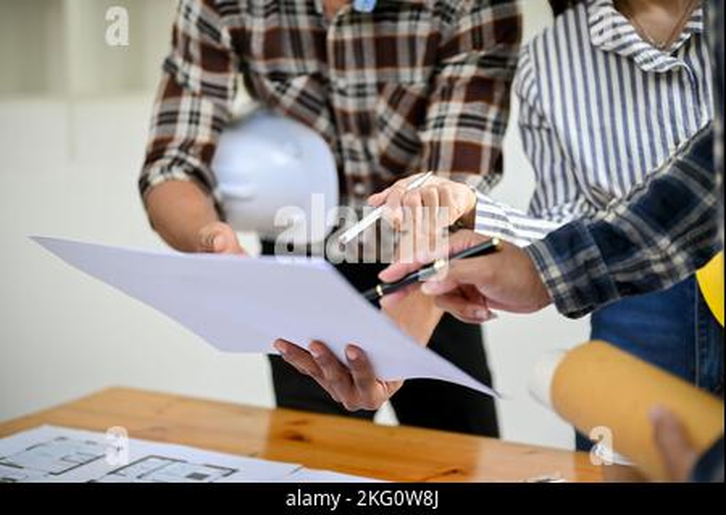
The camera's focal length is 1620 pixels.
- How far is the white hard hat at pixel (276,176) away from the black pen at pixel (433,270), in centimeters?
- Around 50.6 centimeters.
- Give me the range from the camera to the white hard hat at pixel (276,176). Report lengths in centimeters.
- 188.9 centimeters, roughly.
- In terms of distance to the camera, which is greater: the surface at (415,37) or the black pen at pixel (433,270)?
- My answer is the surface at (415,37).
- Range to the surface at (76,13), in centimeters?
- Approximately 157.9 centimeters.
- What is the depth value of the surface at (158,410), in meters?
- Roughly 2.010 meters from the viewpoint.
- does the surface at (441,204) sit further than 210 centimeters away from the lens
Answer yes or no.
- No.
